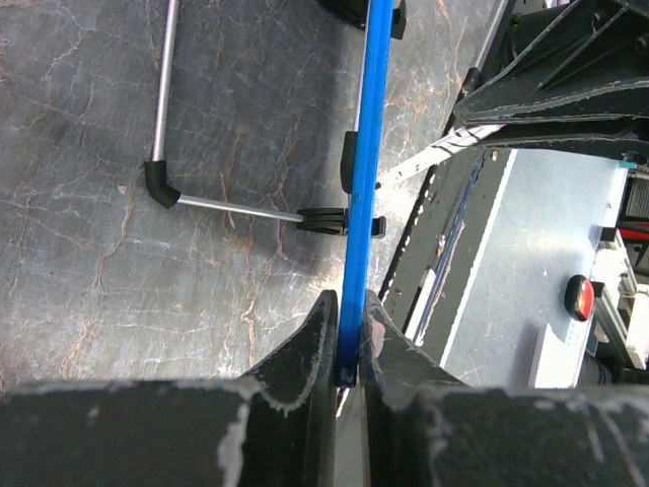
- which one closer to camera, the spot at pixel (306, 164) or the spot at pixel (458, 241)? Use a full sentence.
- In this photo, of the spot at pixel (306, 164) and the spot at pixel (458, 241), the one closer to the camera is the spot at pixel (306, 164).
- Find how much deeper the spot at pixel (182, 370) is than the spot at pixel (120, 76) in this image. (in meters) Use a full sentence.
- The spot at pixel (182, 370) is more remote from the camera than the spot at pixel (120, 76) by 0.034 m.
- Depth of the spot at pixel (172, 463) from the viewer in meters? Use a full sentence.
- The distance between the camera and the spot at pixel (172, 463) comes out to 0.033 m.
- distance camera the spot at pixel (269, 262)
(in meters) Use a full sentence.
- Measured from the camera, the spot at pixel (269, 262) is 0.289 m away.
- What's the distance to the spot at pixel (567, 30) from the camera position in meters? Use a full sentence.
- The scene depth at the spot at pixel (567, 30) is 0.192 m.
